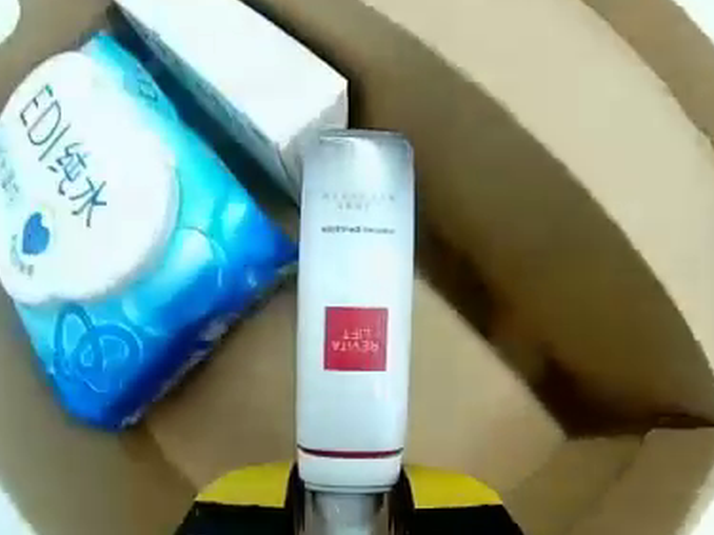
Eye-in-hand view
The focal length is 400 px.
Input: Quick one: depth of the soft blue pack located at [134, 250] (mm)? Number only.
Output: 102
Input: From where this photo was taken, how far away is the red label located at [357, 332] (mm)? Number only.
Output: 95
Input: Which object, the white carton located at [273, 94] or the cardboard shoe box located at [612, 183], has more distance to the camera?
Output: white carton
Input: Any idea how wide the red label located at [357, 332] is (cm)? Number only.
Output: 1.4
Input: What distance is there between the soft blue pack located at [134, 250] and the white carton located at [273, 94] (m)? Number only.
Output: 0.059
